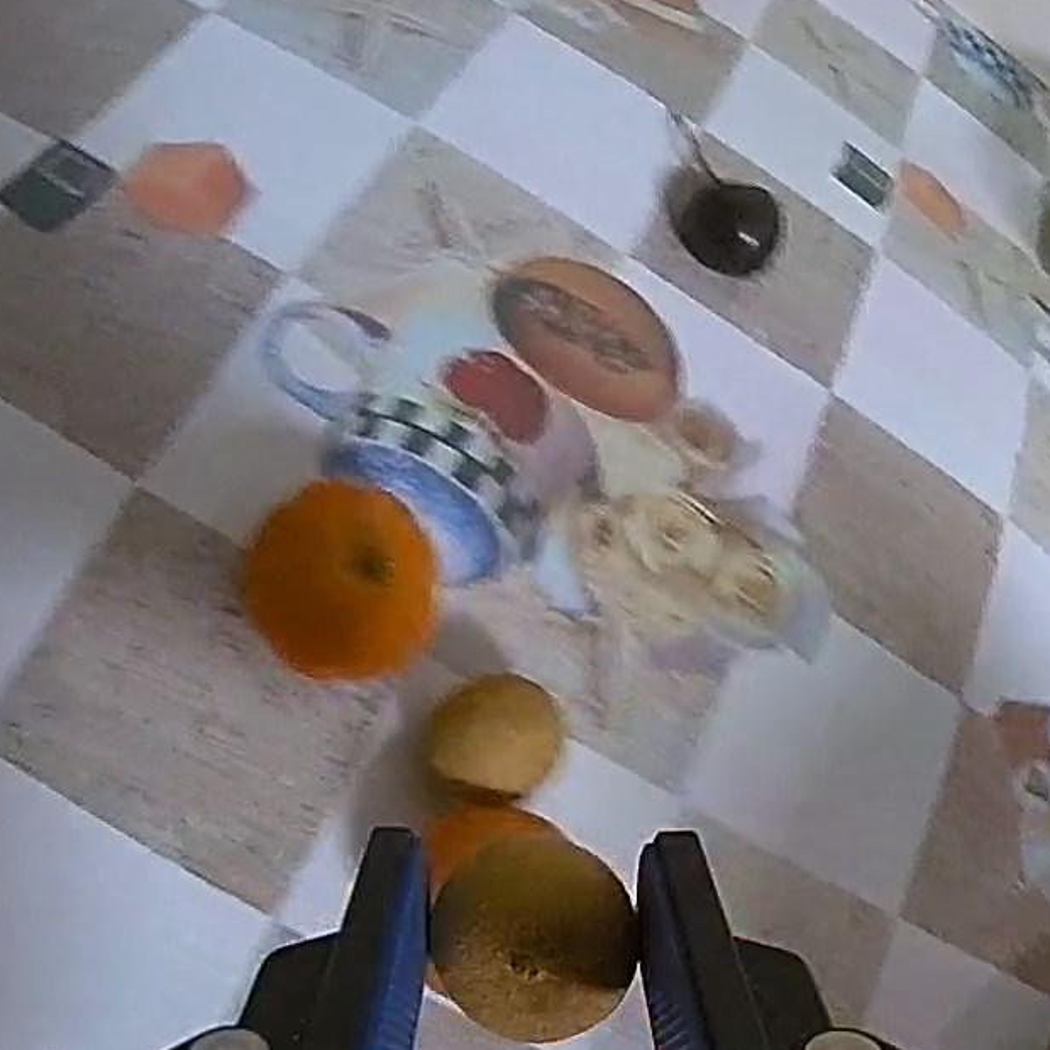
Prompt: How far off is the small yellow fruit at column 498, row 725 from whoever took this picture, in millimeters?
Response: Looks like 192 millimeters.

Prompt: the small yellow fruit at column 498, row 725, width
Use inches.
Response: roughly 1.0 inches

